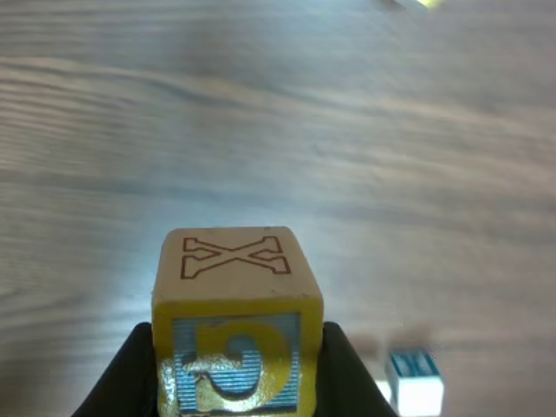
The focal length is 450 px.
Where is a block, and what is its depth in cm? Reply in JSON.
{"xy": [238, 302], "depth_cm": 7.9}
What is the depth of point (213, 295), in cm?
7.9
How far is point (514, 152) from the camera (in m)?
0.285
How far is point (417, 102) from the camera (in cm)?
27.5
